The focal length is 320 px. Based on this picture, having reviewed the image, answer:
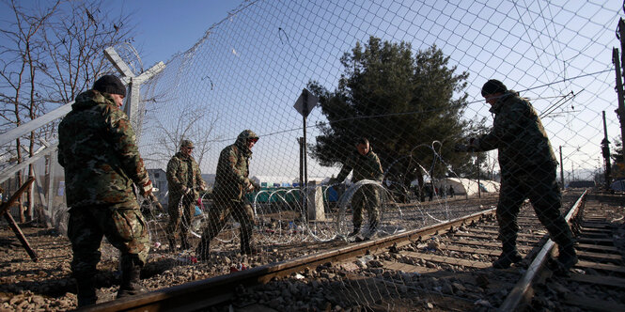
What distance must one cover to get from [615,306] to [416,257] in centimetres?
173

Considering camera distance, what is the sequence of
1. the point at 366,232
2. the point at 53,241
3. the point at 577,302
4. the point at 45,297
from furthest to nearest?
the point at 53,241 → the point at 366,232 → the point at 45,297 → the point at 577,302

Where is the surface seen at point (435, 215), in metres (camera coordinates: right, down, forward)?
(3.39, 1.64, 8.89)

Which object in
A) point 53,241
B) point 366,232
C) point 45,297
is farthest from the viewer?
point 53,241

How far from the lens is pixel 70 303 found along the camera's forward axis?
268cm

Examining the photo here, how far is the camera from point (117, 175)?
242cm

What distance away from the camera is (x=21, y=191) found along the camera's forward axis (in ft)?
13.8

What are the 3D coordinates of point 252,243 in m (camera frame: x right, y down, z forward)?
(-0.80, 1.17, 4.30)

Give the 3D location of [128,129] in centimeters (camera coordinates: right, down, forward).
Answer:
(-142, -21, 248)

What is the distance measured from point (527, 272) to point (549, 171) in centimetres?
98

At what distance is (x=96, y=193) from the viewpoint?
2.30 m

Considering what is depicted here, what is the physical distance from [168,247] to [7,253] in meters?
2.61

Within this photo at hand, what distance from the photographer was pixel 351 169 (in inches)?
222

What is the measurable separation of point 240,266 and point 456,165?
12664 mm

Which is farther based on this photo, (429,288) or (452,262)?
(452,262)

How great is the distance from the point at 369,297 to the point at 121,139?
2.19m

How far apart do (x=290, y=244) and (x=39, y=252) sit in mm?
4023

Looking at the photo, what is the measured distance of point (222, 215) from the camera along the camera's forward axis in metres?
4.16

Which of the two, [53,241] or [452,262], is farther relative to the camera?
[53,241]

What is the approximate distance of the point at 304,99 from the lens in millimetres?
4379

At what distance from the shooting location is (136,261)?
2.44 metres

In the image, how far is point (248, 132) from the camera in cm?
444

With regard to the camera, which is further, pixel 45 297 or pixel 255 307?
pixel 45 297
